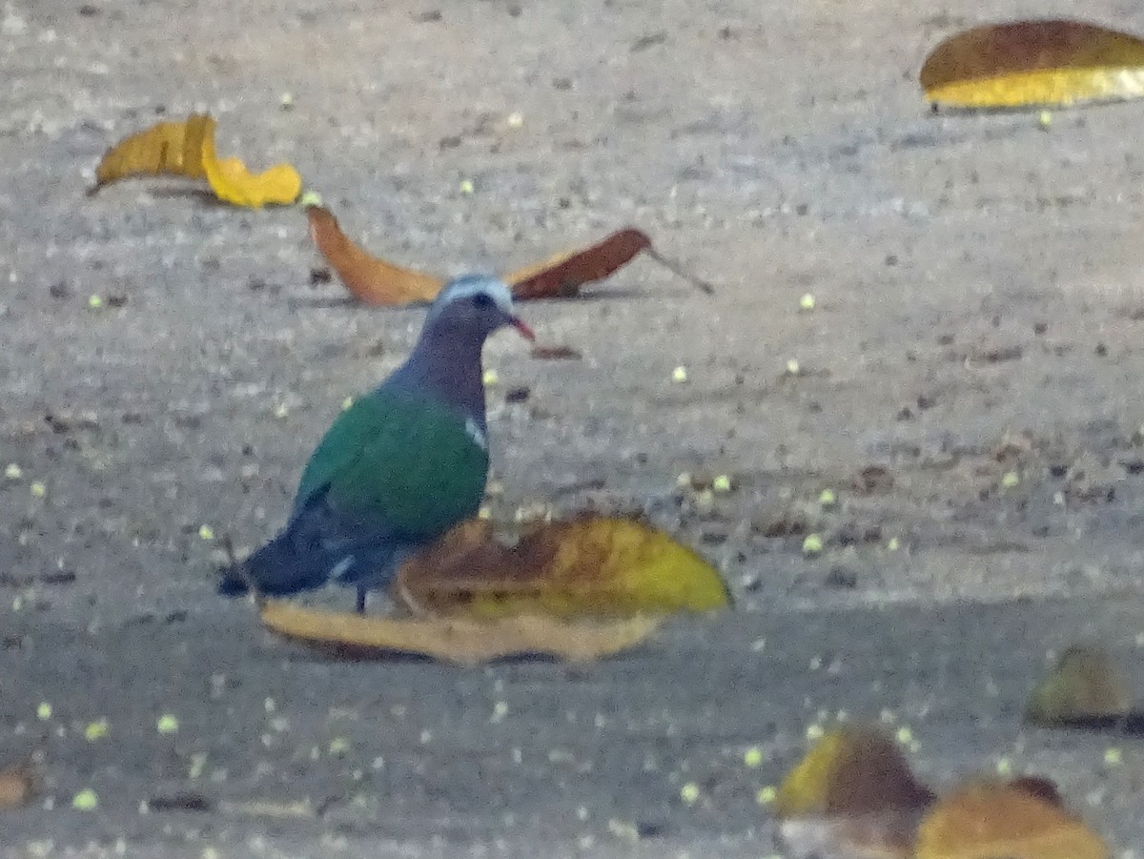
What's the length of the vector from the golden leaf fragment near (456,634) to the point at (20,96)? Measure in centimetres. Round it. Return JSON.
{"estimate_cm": 38}

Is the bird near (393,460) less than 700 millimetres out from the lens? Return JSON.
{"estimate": false}

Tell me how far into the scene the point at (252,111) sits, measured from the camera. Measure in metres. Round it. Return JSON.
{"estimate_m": 0.92}

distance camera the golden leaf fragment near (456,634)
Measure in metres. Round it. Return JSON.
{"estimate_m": 0.92}

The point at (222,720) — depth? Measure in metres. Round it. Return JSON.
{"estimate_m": 0.92}

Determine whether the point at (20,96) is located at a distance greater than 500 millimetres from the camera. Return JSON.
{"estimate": true}

